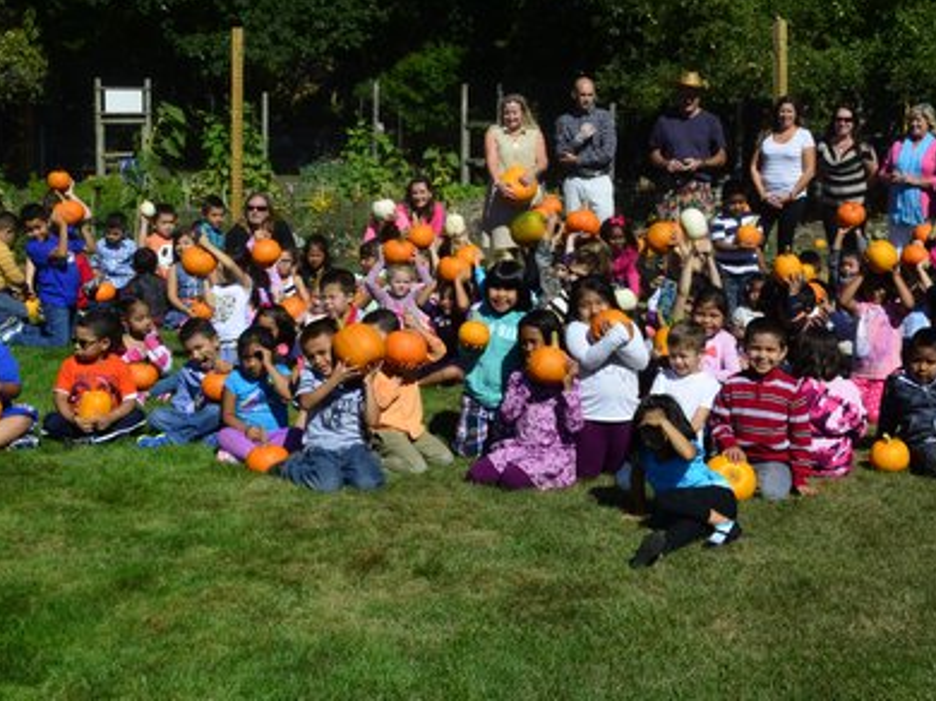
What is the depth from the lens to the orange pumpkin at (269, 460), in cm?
798.8
